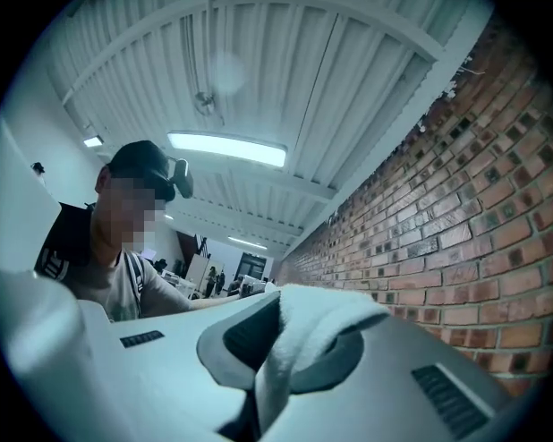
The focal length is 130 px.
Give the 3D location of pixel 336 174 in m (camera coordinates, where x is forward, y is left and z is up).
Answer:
(1.477, -0.712, 0.553)

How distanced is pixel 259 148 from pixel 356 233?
945 millimetres

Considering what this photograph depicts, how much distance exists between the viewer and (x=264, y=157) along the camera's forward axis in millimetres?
1042

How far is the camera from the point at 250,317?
71 mm

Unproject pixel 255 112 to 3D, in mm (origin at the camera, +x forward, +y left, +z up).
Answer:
(1072, 205, 1016)

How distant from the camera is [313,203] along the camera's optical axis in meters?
2.090

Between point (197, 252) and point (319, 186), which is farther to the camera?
point (197, 252)

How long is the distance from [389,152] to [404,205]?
40.7cm

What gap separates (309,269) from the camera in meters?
1.585

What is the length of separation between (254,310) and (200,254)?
757.8cm

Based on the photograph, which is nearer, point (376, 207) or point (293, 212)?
point (376, 207)

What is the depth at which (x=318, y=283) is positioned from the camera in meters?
1.212

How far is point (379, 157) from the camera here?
0.746m

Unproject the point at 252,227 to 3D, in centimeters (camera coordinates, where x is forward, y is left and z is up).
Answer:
(383.7, 68.0, -19.2)

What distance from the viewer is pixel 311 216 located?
2381 millimetres

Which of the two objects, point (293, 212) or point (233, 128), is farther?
point (293, 212)

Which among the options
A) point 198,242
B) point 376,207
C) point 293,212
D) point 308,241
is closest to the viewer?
point 376,207

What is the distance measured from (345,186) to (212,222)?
4.308 metres

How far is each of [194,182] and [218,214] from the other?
94.4 centimetres

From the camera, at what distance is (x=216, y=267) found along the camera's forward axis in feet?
19.931

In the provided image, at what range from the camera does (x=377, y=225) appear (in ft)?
2.137

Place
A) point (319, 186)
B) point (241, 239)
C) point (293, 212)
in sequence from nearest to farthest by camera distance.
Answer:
point (319, 186) < point (293, 212) < point (241, 239)

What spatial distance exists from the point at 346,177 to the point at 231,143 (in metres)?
1.283
